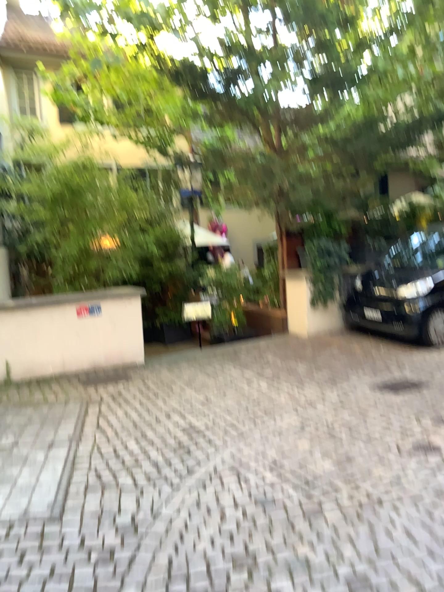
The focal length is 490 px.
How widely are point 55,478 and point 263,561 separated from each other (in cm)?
152

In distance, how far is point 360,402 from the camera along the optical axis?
4.17 meters

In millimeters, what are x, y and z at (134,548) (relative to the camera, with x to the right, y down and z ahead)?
(-417, 1240, 2369)

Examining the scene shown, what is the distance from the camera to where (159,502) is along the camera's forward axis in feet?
9.25

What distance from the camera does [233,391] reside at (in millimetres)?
4672

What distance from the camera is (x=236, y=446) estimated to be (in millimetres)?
3494

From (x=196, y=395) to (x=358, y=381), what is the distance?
155cm

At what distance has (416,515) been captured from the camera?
2596mm

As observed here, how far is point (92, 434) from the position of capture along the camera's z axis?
3.74 meters

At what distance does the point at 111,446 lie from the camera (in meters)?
3.56

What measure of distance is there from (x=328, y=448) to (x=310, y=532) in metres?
1.01

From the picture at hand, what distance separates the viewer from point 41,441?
3.67 metres

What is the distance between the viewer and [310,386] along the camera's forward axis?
185 inches

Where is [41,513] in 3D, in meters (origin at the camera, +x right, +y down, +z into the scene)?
(-0.98, 1.22, 2.69)

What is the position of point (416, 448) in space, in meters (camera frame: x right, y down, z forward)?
(1.33, 1.09, 3.38)
